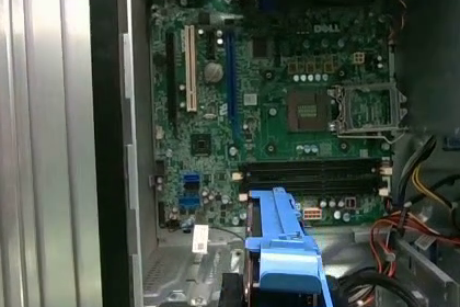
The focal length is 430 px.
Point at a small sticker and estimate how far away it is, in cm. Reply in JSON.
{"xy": [199, 247], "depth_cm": 38.8}
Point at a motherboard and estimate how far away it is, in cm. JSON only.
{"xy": [272, 99], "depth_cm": 44.5}
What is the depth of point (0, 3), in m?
0.461
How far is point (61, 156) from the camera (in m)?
0.467
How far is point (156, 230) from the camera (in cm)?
45.1
